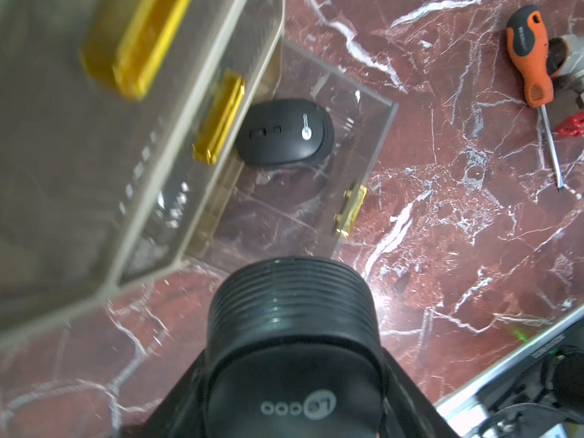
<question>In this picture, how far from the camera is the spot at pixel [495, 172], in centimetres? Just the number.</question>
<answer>28.9</answer>
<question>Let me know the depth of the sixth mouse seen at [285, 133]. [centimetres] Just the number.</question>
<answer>22.7</answer>
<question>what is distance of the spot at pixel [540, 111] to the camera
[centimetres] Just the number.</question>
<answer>28.6</answer>
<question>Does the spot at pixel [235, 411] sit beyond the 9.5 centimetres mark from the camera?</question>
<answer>No</answer>
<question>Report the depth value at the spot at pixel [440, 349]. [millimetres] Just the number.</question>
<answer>282</answer>
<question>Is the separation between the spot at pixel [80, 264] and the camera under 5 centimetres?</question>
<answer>No</answer>
